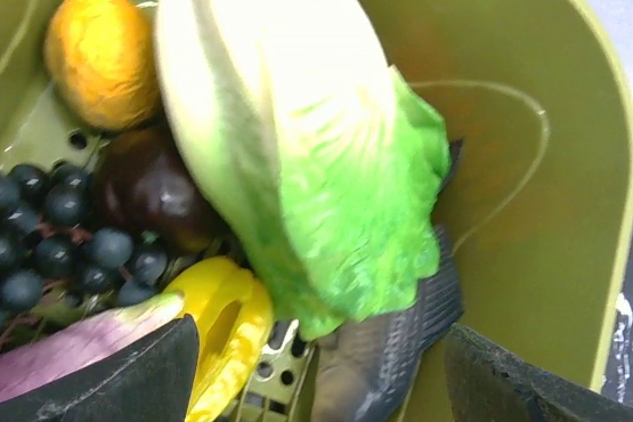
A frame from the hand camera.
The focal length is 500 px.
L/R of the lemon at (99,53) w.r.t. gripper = left
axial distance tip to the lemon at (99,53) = 127 millimeters
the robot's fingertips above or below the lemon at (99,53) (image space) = below
